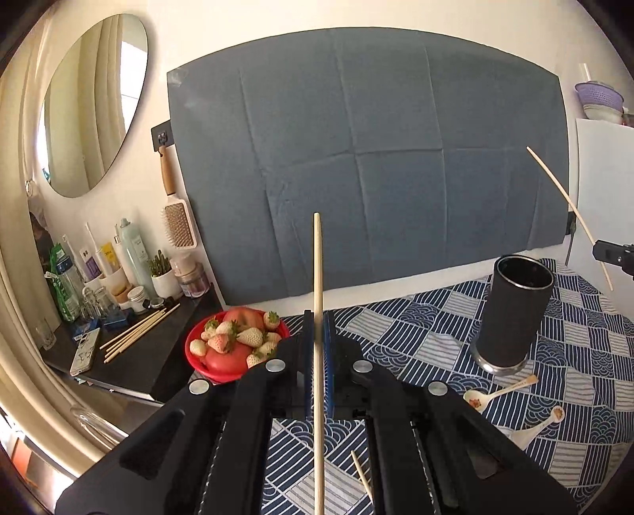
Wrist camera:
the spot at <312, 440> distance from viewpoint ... 259 mm
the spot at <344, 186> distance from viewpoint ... 487 mm
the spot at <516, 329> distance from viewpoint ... 243 mm
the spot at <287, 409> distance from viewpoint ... 65 mm
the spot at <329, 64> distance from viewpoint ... 381 mm
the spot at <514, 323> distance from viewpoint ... 245 mm
